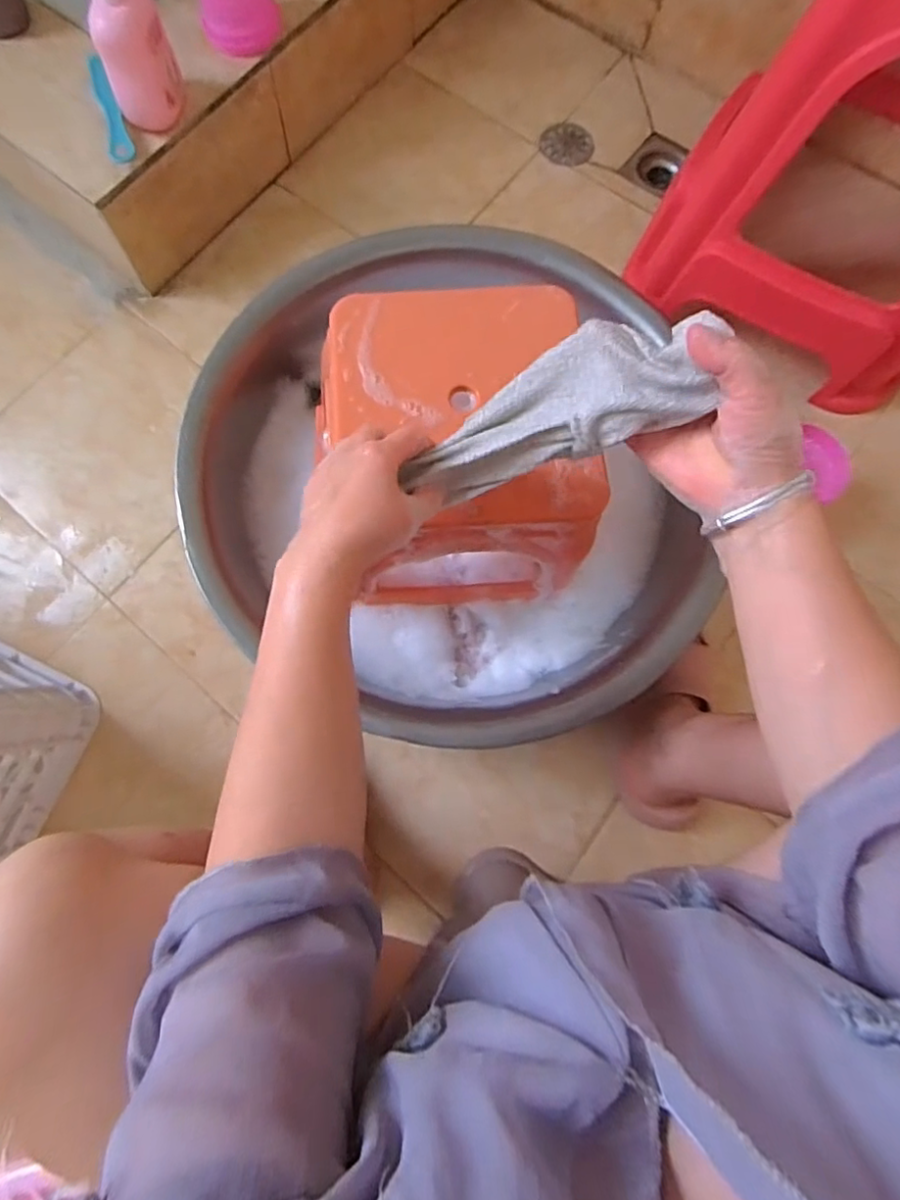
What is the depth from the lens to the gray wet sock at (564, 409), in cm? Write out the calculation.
Edge pixels: (400, 485), (710, 375)
True span across the view ≈ 20.7 cm
Span in pixels = sqrt((710 - 400)^2 + (485 - 375)^2) = 329 px
Focal length ≈ 580 px
Depth = focal length * true span / span in pixels = 580 * 20.7 / 329 = 36.5 cm
